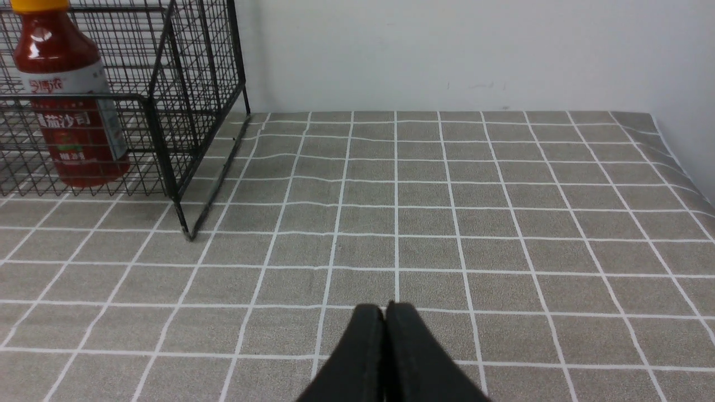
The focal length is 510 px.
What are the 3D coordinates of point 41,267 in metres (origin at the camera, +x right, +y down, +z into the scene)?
(-0.243, 0.042, 0.377)

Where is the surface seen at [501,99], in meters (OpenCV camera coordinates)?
(0.152, -0.126, 0.578)

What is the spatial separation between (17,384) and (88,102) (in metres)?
0.187

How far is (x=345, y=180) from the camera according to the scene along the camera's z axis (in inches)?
18.35

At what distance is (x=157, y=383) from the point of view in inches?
11.46

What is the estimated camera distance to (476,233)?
15.67 inches

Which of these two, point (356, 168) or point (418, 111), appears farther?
point (418, 111)

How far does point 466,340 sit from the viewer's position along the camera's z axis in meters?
0.312

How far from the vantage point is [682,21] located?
522mm

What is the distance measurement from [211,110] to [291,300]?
0.227 metres

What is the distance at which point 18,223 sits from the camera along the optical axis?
42.6cm

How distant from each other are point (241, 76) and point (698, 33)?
48.3 cm

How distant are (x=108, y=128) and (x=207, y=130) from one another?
9.6cm

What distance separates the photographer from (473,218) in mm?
415

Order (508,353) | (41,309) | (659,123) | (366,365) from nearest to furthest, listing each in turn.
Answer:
(366,365) → (508,353) → (41,309) → (659,123)

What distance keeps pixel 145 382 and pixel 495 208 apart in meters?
0.289

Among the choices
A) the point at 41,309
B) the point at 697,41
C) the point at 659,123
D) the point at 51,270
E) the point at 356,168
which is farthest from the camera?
the point at 659,123

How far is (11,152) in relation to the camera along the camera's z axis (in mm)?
522

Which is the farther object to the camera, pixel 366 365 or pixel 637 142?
pixel 637 142

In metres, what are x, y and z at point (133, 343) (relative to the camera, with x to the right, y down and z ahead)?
(-0.146, 0.082, 0.315)

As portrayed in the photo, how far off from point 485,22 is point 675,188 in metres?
0.244

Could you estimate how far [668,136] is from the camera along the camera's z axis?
59.7 centimetres

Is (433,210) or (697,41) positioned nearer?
(433,210)
